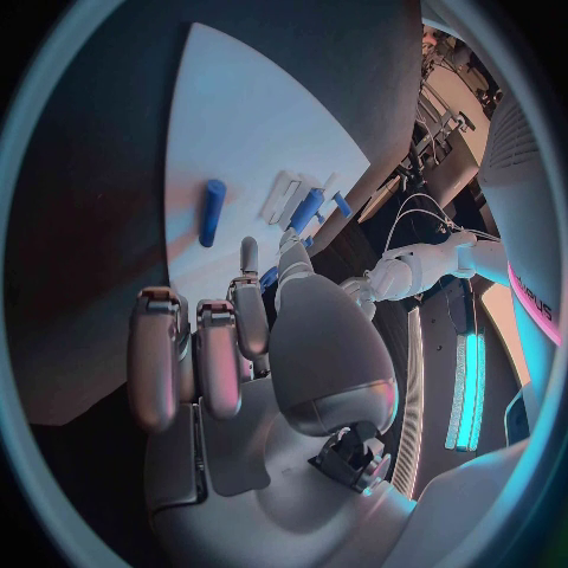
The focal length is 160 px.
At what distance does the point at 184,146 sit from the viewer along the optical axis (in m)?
0.067

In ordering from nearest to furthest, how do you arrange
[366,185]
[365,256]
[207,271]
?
1. [207,271]
2. [366,185]
3. [365,256]

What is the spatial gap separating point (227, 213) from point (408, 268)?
1.324 feet

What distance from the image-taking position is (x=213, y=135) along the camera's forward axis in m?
0.074

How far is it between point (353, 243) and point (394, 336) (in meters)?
1.202

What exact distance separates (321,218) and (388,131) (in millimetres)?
211

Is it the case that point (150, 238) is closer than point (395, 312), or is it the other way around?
point (150, 238)

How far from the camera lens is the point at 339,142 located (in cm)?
15.7

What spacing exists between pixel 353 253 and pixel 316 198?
1868 mm

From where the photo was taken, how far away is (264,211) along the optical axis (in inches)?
6.92

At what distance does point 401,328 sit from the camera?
2137mm

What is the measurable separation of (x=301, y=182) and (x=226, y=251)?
10.8 centimetres

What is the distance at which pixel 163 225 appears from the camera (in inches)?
3.87

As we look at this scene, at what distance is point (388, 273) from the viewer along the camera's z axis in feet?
1.063

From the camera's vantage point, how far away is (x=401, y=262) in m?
0.321

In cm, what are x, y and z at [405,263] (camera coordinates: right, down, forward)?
(31.3, -4.0, 32.3)

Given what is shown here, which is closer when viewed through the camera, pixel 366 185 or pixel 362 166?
pixel 362 166

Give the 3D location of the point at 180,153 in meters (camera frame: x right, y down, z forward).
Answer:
(-0.057, -0.059, 0.068)

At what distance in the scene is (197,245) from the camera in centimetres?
13.9

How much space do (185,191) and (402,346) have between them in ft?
9.301

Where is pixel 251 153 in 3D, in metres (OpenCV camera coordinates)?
(-0.021, -0.079, 0.104)

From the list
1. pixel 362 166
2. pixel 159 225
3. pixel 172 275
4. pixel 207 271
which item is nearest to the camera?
pixel 159 225

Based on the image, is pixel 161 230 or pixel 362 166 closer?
pixel 161 230
